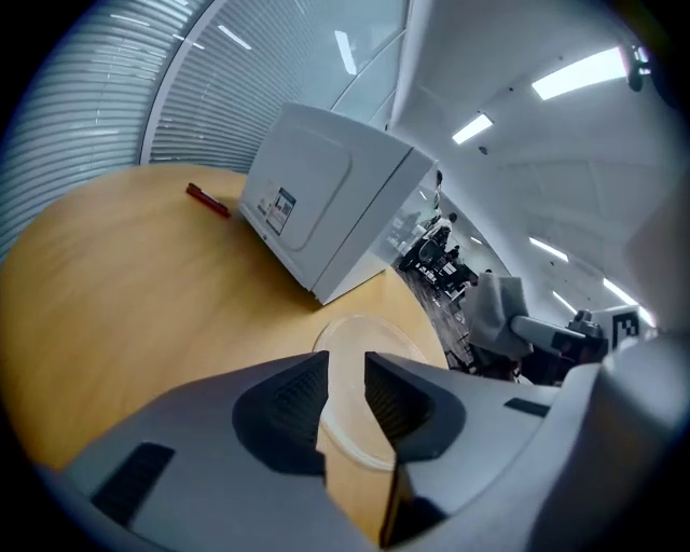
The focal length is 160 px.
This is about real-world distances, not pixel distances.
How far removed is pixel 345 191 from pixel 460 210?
4948 mm

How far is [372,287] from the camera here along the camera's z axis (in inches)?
17.04

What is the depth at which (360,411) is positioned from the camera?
0.535ft

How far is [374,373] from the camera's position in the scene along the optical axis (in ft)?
0.299

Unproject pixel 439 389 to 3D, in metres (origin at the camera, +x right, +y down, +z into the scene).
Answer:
(0.035, 0.044, 0.050)

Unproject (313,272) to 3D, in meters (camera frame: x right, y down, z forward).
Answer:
(-0.048, -0.005, 0.232)

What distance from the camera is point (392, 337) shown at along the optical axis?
30.7 cm

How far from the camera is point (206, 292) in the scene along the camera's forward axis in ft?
0.540

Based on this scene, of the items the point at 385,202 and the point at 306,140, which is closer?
the point at 385,202

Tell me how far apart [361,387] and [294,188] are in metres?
0.296

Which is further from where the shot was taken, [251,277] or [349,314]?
[349,314]

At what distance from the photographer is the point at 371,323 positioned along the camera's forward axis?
0.999ft

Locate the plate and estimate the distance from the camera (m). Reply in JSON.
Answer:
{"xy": [358, 333], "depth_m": 0.269}

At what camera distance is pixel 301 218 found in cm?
22.1

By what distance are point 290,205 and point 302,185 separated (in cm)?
3.5

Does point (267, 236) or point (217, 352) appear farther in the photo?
point (267, 236)

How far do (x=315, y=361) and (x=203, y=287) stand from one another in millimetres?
184

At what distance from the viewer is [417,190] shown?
0.158 metres
